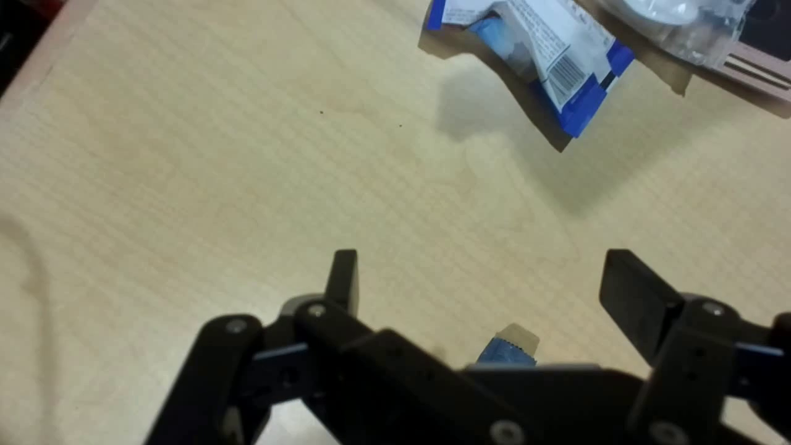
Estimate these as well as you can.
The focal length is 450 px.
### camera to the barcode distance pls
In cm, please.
28.0 centimeters

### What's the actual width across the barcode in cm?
2.1 centimeters

